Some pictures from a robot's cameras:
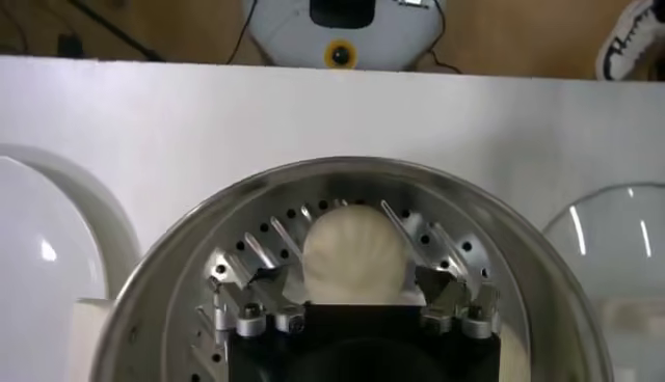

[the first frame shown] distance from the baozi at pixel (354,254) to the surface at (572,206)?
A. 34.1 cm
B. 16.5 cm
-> A. 34.1 cm
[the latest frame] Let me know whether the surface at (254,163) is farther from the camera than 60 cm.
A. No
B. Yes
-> A. No
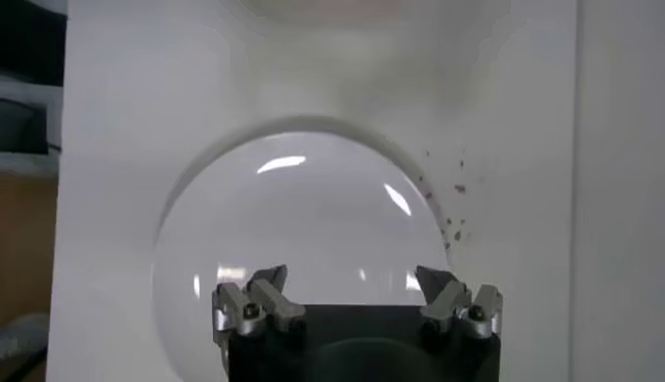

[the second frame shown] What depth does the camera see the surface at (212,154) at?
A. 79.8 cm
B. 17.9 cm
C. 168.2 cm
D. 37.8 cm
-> D. 37.8 cm
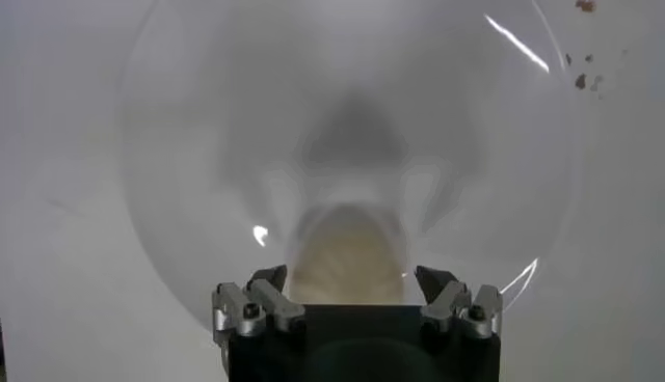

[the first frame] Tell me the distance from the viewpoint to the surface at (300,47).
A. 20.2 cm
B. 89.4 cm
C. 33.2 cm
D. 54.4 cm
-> B. 89.4 cm
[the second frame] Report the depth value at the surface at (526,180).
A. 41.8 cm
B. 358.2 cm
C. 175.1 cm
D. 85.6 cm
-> A. 41.8 cm
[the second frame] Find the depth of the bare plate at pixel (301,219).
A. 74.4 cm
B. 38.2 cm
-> B. 38.2 cm
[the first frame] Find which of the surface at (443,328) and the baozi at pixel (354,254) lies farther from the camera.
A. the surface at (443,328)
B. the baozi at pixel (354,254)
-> B. the baozi at pixel (354,254)
